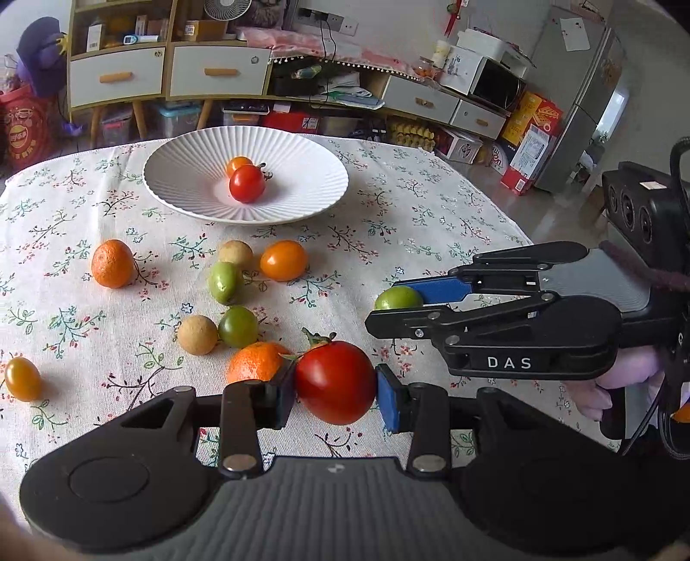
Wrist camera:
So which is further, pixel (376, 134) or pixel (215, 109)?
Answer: I think pixel (376, 134).
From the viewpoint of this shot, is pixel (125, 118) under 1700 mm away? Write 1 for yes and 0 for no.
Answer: 1
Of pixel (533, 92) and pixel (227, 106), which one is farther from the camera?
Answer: Pixel (533, 92), by depth.
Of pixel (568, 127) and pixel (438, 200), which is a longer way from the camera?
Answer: It would be pixel (568, 127).
